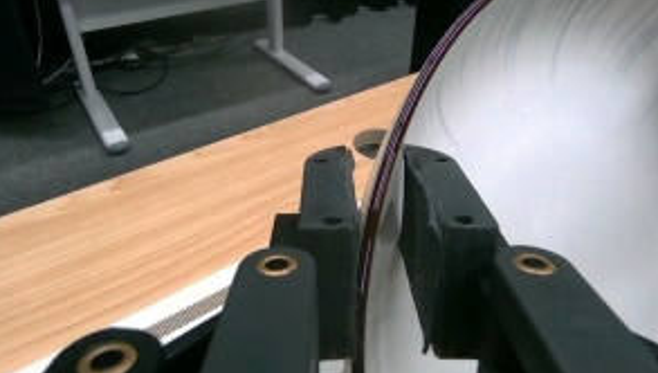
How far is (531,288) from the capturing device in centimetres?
6.4

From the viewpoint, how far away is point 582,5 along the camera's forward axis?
0.127 meters

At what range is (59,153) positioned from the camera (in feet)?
4.783

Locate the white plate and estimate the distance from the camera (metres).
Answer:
(580,187), 0.151 metres

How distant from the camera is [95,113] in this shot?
5.129 feet

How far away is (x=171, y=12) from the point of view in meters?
1.696

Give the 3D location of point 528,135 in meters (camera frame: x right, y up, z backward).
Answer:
(0.056, 0.014, -0.137)

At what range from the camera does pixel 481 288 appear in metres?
0.074

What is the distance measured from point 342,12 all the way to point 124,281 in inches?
87.58

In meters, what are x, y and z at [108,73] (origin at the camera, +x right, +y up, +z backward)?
(-0.847, 0.437, -1.851)

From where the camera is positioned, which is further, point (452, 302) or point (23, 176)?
point (23, 176)

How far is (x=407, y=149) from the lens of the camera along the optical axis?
3.99 inches

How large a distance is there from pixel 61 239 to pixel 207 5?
5.241ft

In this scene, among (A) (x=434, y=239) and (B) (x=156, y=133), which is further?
(B) (x=156, y=133)

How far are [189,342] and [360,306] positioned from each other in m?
0.028

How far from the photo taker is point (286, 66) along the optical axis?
6.248ft

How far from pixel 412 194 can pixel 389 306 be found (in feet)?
0.074

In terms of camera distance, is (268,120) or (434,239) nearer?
(434,239)
